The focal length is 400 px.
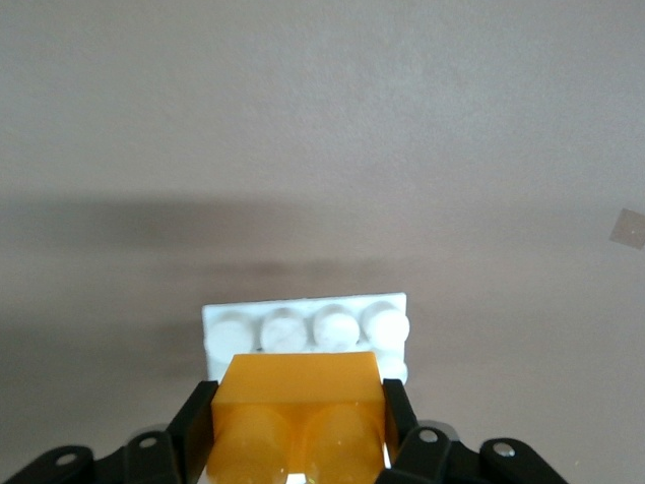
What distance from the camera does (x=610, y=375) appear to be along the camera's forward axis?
296mm

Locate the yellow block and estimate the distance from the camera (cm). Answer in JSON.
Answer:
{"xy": [300, 410], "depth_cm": 13.9}

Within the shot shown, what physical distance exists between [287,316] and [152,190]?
0.106 meters

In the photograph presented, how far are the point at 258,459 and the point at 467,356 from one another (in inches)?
7.72

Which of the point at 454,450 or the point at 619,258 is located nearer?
the point at 454,450

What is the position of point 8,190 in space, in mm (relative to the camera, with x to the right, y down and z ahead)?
(-170, -28, 214)

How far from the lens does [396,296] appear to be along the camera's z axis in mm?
253

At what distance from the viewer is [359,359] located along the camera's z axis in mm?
169

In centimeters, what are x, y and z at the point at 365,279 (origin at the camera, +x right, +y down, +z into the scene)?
(2.7, 2.4, 25.2)

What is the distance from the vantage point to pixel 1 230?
0.218 metres

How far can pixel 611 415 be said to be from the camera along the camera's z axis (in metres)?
0.305

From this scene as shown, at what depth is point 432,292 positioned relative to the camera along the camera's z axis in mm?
260

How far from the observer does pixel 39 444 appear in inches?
9.76

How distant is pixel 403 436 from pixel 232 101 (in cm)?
18.6

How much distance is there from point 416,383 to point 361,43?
0.730 ft

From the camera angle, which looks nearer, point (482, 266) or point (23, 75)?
point (23, 75)

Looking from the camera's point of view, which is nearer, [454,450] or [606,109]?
[454,450]

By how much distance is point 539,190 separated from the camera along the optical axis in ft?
0.836
